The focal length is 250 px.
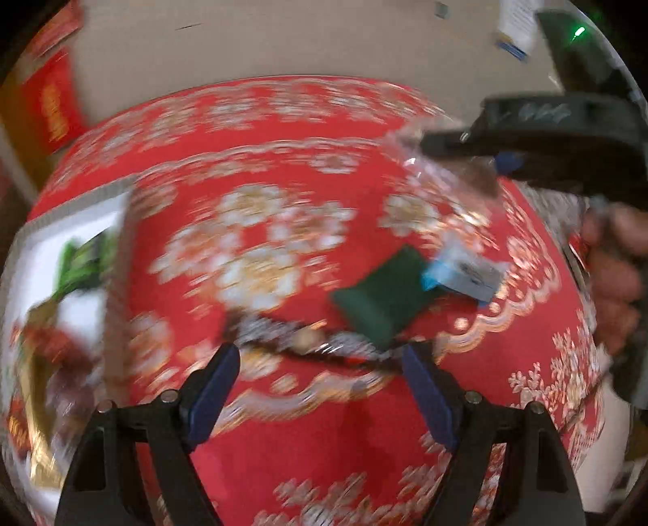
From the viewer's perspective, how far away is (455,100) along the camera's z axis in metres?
0.52

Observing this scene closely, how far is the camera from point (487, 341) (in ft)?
0.58

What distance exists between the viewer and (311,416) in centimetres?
14.0

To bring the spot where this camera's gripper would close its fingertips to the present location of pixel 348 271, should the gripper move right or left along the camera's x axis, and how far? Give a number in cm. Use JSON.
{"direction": "right", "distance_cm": 2.3}

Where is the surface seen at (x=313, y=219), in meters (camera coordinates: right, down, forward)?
(-0.006, -0.052, 0.213)

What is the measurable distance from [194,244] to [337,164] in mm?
172

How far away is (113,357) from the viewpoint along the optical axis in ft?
0.38

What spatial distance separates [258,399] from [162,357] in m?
0.07

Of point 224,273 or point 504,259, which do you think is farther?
point 504,259

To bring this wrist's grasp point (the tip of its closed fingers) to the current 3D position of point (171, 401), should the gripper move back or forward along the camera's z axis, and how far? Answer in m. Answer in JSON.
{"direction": "back", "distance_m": 0.064}

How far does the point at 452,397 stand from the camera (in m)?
0.07

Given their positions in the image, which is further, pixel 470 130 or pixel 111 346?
pixel 111 346

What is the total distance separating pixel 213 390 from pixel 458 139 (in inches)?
6.65

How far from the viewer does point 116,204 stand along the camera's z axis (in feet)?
0.59

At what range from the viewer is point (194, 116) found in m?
0.29

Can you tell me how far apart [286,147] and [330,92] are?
22.9 centimetres

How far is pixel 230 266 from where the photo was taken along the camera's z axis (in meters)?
0.18

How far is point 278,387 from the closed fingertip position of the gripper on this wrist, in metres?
0.05

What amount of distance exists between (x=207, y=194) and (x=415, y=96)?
520 mm

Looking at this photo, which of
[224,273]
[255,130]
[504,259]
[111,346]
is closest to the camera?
[111,346]

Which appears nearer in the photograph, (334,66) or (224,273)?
(224,273)

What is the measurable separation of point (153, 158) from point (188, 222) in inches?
5.72

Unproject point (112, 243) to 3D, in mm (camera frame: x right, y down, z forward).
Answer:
(-153, -26, 135)

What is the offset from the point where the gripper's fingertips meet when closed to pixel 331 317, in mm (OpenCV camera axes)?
(8, -7, 42)

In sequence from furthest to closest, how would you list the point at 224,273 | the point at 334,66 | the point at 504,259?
1. the point at 334,66
2. the point at 504,259
3. the point at 224,273

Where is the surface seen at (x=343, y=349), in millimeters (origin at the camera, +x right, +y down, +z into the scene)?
(15, 46, 153)

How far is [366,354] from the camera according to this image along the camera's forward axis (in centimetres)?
15.3
